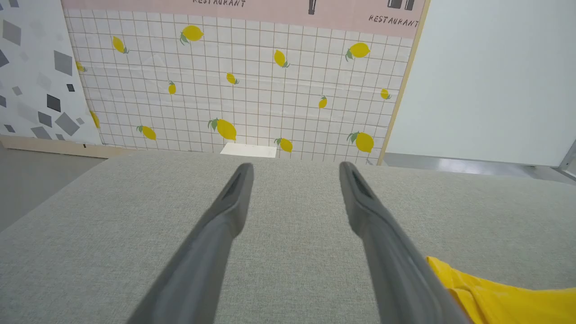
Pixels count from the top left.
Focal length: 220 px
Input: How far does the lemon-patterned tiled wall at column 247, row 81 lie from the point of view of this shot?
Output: Around 834 mm.
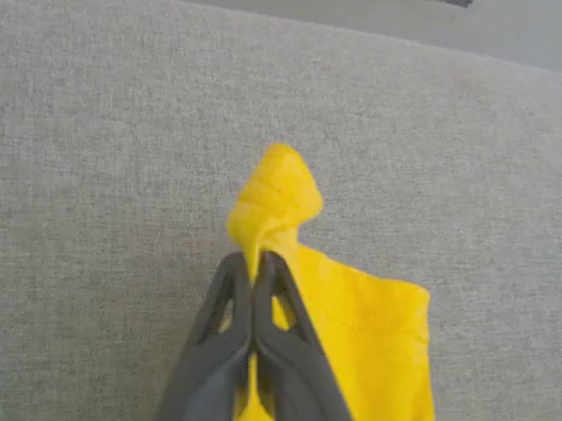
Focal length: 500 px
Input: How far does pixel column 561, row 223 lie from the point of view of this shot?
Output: Around 239 mm.
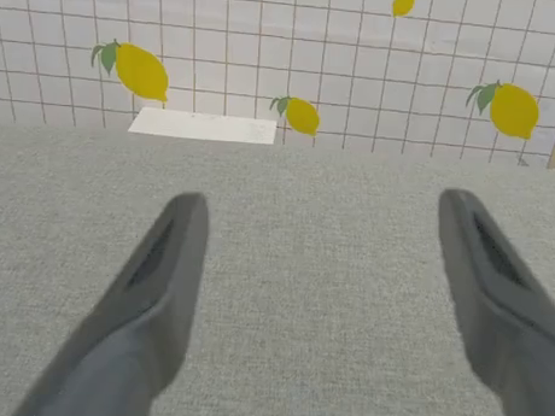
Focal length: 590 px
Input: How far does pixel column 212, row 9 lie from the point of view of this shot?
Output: Around 854 mm.
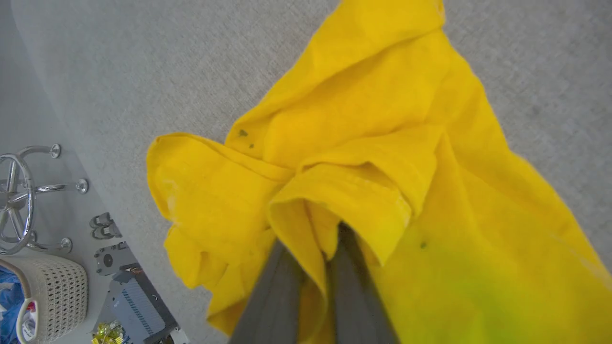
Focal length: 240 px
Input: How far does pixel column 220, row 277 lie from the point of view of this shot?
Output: Around 117 mm.
